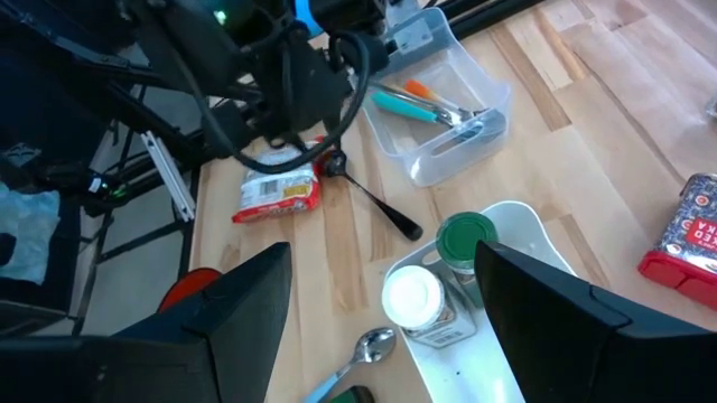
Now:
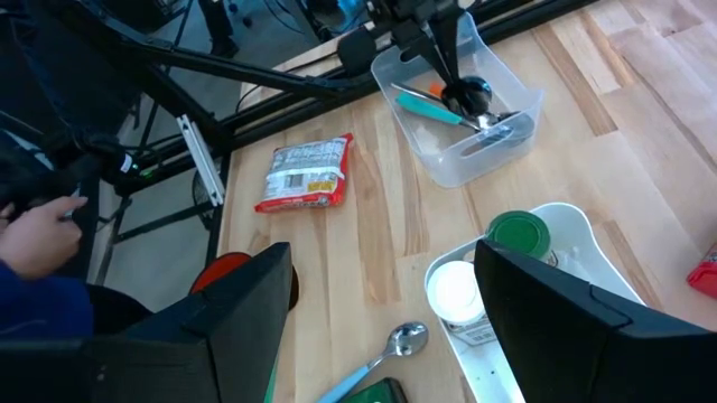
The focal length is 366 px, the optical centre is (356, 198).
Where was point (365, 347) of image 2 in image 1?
[334, 356]
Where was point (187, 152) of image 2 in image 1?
[155, 169]
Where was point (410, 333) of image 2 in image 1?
[379, 338]
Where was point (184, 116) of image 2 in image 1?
[148, 133]
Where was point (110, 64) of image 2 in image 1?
[65, 84]
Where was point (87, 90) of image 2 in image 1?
[62, 108]
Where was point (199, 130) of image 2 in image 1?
[165, 146]
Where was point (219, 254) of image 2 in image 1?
[190, 270]
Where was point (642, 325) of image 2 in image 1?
on the gripper
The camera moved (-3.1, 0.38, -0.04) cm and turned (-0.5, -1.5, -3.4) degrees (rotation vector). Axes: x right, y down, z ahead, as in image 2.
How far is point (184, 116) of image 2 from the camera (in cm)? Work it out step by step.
In image 1: (148, 133)
Lens distortion: small
With the camera's turn undone = (148, 133) rotated by (0.5, 1.5, 3.4) degrees = (164, 119)
Shift in x = 164 - 184 = -20 px
Pixels from centre = 164 - 356 = -192 px
Depth = (focal length * move right - pixels from centre * move ahead) / shift = (366 * (-3.1) - (-192) * (-0.04)) / (-20) = (-1134.6 - 7.68) / (-20) = -1142.28 / (-20) = 57.1 cm
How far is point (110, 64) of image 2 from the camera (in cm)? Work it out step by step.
In image 1: (65, 84)
Lens distortion: small
With the camera's turn undone = (65, 84) rotated by (0.5, 1.5, 3.4) degrees = (87, 66)
Shift in x = 87 - 110 = -23 px
Pixels from centre = 87 - 356 = -269 px
Depth = (focal length * move right - pixels from centre * move ahead) / shift = (366 * (-3.1) - (-269) * (-0.04)) / (-23) = (-1134.6 - 10.76) / (-23) = -1145.36 / (-23) = 49.8 cm
